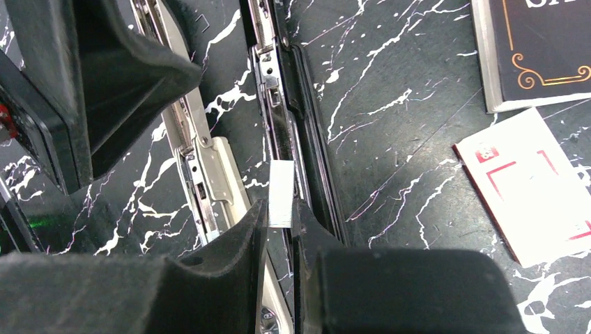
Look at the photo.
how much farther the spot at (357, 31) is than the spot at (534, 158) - 4.5 cm
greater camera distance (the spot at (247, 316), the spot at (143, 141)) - the spot at (143, 141)
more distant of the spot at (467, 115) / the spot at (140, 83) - the spot at (467, 115)
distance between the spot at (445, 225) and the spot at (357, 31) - 12.8 cm
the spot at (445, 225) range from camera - 16.6 cm
